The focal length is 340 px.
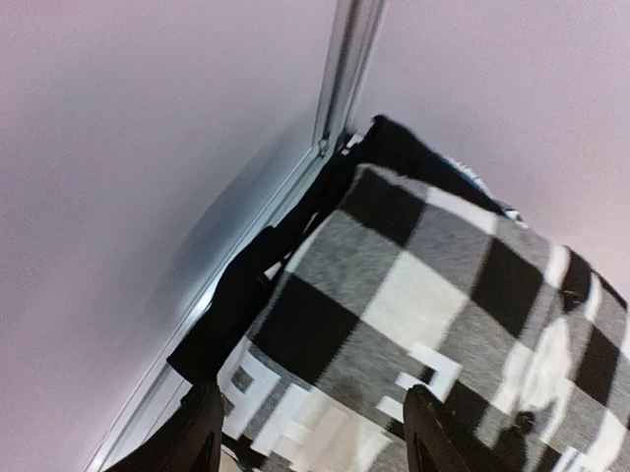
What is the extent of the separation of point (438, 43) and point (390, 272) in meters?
0.202

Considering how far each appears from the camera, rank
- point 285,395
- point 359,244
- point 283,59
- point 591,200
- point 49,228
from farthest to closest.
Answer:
point 591,200, point 283,59, point 359,244, point 285,395, point 49,228

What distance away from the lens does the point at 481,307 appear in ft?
0.507

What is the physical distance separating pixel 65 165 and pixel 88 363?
0.436ft

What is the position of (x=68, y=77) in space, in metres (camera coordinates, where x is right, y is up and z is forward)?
(-0.076, 0.048, 0.078)

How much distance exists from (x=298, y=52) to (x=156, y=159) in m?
0.138

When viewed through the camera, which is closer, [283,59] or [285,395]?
[285,395]

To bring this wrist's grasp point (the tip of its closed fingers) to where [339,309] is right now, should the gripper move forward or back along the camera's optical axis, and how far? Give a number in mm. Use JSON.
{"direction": "forward", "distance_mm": 49}

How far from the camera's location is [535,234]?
0.165 meters

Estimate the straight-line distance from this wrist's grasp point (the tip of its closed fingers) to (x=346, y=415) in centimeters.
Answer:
4.5

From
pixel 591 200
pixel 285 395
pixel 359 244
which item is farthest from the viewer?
pixel 591 200

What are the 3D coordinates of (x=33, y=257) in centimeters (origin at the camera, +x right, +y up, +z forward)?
(-10.6, -1.0, 9.7)

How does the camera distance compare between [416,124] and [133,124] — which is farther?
[416,124]

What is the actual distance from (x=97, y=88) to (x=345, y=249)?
0.396 feet

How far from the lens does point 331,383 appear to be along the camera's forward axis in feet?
0.427

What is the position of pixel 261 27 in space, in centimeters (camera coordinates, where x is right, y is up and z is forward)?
(-2.8, 11.3, 16.1)

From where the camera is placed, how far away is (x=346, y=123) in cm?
35.4

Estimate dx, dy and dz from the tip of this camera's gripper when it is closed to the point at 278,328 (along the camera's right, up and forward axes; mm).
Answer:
(-15, 11, 46)

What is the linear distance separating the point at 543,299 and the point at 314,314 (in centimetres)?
12.9

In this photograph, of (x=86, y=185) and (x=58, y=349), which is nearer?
(x=86, y=185)

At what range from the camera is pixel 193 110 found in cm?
15.2

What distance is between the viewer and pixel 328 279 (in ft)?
0.477

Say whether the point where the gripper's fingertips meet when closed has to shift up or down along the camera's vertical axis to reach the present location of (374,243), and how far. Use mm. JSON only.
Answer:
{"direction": "up", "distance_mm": 47}

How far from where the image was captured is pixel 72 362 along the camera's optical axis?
145 mm

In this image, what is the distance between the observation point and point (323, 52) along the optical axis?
0.260 m

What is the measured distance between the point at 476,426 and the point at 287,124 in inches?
10.31

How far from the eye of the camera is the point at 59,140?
87mm
